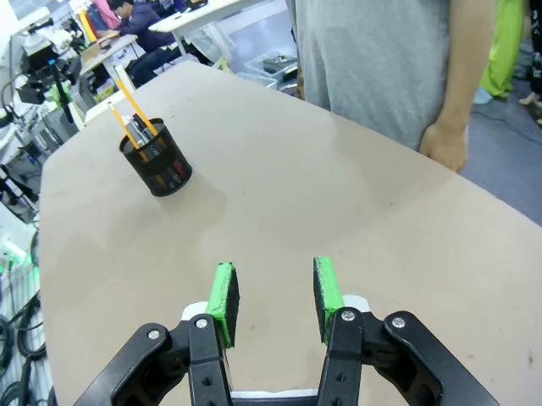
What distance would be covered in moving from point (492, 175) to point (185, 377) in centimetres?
156.9

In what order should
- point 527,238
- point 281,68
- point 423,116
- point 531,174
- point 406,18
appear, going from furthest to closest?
point 281,68
point 531,174
point 423,116
point 406,18
point 527,238

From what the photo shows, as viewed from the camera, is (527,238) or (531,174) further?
(531,174)

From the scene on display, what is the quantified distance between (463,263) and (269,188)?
0.261 meters

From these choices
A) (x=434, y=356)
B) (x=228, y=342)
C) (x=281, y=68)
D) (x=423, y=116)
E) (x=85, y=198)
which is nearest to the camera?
(x=434, y=356)

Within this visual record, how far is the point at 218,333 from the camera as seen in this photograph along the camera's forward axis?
104 mm

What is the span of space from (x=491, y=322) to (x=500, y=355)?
3.4cm

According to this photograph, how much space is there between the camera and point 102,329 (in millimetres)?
339

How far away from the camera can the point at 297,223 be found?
1.193ft

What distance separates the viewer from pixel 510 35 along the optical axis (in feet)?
3.986

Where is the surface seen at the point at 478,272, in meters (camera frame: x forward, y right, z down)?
(0.256, 0.207, 0.063)

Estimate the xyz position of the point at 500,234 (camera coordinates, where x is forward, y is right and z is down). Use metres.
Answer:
(0.270, 0.251, 0.027)

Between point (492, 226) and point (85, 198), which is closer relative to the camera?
point (492, 226)

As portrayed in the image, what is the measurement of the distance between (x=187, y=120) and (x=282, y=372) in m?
0.531

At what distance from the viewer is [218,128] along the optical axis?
1.825ft

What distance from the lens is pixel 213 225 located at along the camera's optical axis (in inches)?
15.72

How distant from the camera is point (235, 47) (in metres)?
3.124

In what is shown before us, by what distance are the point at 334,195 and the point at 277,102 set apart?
0.884ft

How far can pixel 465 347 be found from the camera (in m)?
0.217

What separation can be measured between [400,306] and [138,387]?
0.814 feet

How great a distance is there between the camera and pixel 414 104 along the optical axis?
0.437 m

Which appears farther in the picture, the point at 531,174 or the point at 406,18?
the point at 531,174

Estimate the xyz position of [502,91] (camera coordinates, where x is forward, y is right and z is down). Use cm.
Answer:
(153.5, 154.7, -79.1)
